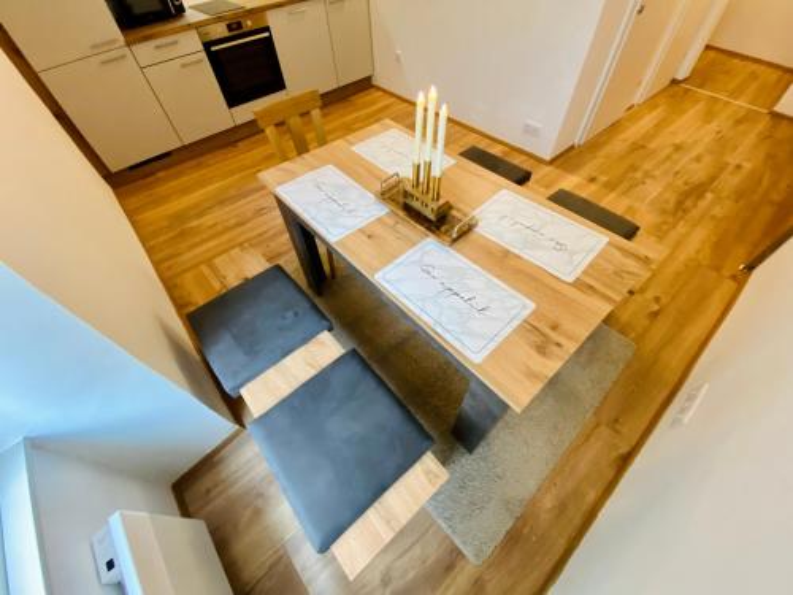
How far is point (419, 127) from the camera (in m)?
0.942
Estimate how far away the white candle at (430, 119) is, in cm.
89.7
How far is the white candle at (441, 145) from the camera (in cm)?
93.5
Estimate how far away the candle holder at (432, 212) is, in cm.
109.4
